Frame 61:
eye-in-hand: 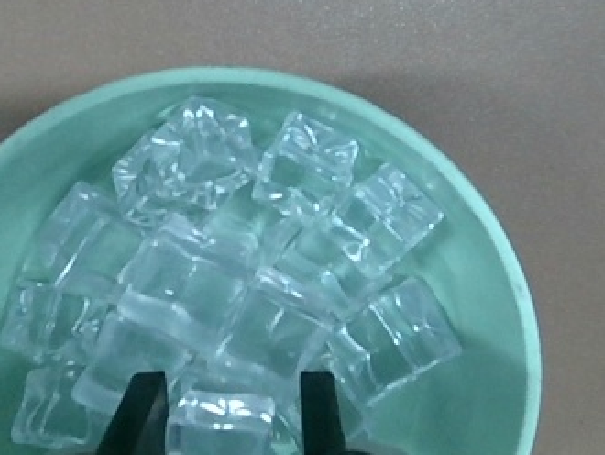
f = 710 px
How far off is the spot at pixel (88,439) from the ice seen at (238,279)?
Best guess: 55 millimeters.
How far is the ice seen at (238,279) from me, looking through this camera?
That's 171 millimeters.
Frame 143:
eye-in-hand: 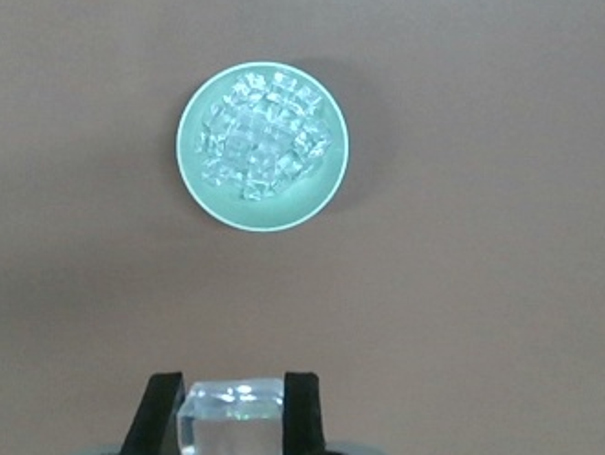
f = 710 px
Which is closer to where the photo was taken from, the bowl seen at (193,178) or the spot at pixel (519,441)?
Should be the bowl seen at (193,178).
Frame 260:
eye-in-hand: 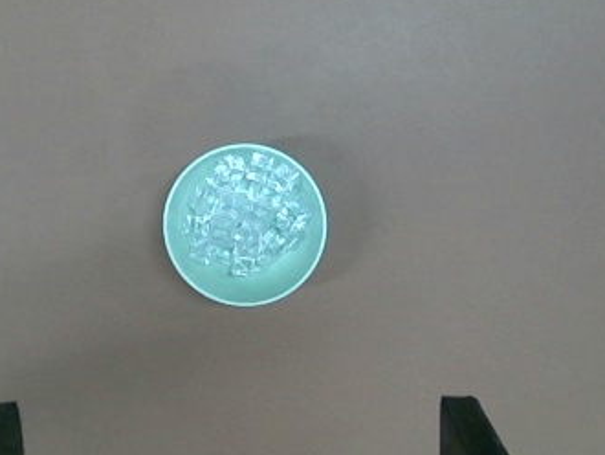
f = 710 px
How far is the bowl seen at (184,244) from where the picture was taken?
604 millimeters or so.
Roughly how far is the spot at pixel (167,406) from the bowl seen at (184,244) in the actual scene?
It's about 161 millimeters.
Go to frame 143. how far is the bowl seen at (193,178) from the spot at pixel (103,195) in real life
That's roughly 97 millimeters.
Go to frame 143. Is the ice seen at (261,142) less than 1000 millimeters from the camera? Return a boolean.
True
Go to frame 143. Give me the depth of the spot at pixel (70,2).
Somewhere near 569 millimeters.
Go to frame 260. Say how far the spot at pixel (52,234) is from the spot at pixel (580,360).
Looks like 491 millimeters.
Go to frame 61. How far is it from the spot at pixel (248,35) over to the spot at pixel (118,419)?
approx 102 millimeters
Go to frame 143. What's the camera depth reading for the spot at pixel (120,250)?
The camera is 626 millimeters from the spot at pixel (120,250).
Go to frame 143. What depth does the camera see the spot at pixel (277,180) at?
Its depth is about 585 millimeters.
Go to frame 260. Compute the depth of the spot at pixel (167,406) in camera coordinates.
664 millimeters.
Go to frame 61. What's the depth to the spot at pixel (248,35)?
186 millimeters from the camera.
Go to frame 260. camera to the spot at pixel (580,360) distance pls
Close to 663 millimeters.
